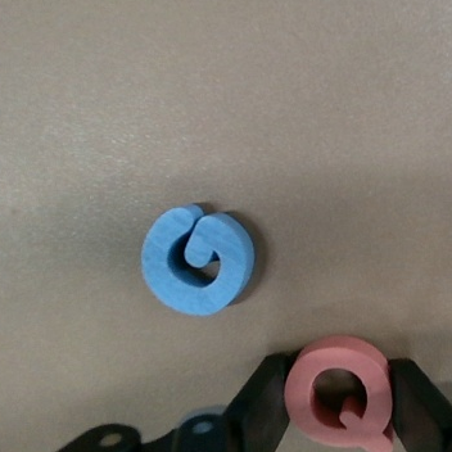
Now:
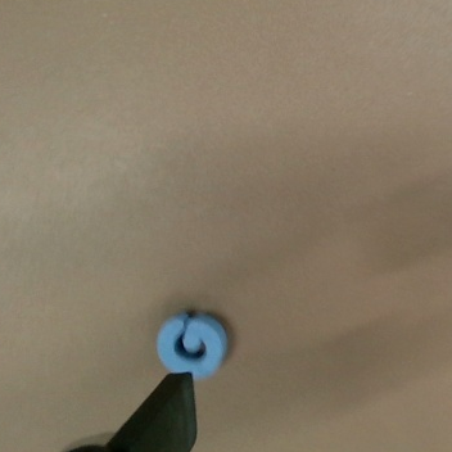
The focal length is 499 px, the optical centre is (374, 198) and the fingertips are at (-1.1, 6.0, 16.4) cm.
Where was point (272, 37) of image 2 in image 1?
out of view
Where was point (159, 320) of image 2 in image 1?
[159, 209]
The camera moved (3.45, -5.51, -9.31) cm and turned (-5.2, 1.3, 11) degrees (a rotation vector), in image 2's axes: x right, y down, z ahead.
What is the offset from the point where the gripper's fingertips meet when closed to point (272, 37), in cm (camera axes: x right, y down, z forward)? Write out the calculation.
Same point in image 1: out of view, so can't triangulate
Estimated depth ≈ 20.9 cm
Right of the camera = (x - centre x) × depth / focal length = (272 - 374) × 20.9 / 499 = -4.3 cm
Down from the camera = (y - centre y) × depth / focal length = (37 - 198) × 20.9 / 499 = -6.7 cm
From the fingertips = (right, down, depth) - fingertips = (-4.3, -6.7, 20.9) - (-1.1, 6.0, 16.4) = (-3.2, -12.7, 4.5) cm
Between the fingers? no
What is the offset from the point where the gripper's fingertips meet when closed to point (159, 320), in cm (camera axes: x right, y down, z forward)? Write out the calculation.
Same point in image 1: (159, 209)
Lens distortion: small
Without the rotation = (159, 209) rotated by (5.2, -1.3, -11) degrees = (148, 206)
Parallax in y = 206 - 320 = -114 px
Pixels from centre = 206 - 198 = 8 px
Depth = (focal length × move down - pixels from centre × move ahead) / parallax = (499 × (-5.51) - 8 × (-9.31)) / (-114) = (-2749.49 - (-74.48)) / (-114) = -2675.01 / (-114) = 23.5 cm
Right of the camera = (x - centre x) × depth / focal length = (159 - 374) × 23.5 / 499 = -10.1 cm
Down from the camera = (y - centre y) × depth / focal length = (320 - 198) × 23.5 / 499 = 5.7 cm
From the fingertips = (right, down, depth) - fingertips = (-10.1, 5.7, 23.5) - (-1.1, 6.0, 16.4) = (-9.0, -0.3, 7.1) cm
Between the fingers? no
